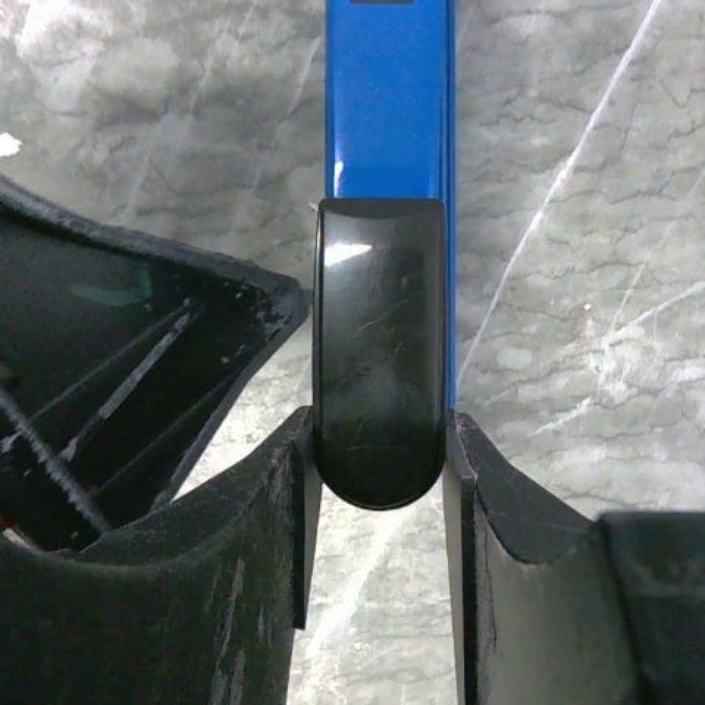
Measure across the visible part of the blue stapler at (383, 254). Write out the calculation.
Physical size ≈ 2.7 cm
Edges: (317, 254), (453, 254)
Apparent size = 453 - 317 = 136 px
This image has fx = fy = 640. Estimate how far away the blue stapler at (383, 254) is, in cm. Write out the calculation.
Distance from the camera = focal length * physical size / apparent size = 640 * 2.7 / 136 = 12.7 cm
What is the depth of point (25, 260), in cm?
10.6
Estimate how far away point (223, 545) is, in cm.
7.4
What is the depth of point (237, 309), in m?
0.149
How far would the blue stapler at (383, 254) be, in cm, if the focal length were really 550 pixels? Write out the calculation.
Distance from the camera = focal length * physical size / apparent size = 550 * 2.7 / 136 = 10.9 cm
